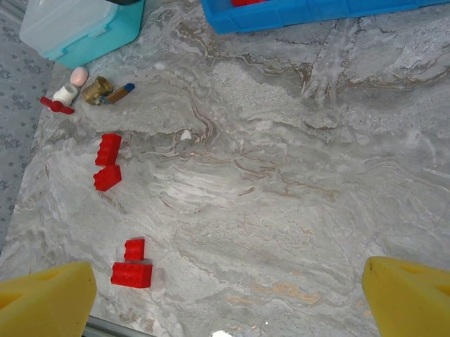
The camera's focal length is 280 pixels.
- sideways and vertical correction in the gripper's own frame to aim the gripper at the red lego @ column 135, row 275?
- 13.0 cm left; 23.3 cm down.
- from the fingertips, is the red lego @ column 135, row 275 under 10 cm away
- Nope.
